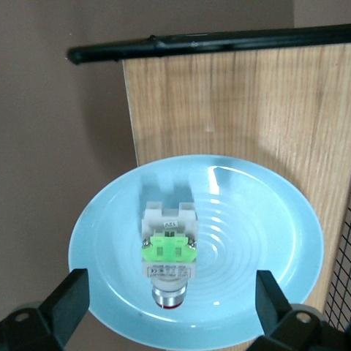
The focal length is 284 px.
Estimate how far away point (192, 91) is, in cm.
17.1
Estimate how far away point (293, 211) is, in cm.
20.2
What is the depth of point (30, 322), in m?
0.101
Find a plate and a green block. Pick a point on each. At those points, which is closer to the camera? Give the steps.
Plate: at (245, 234), depth: about 21.7 cm
Green block: at (169, 248), depth: about 18.3 cm
Depths: 18.3 < 21.7
Closer: green block
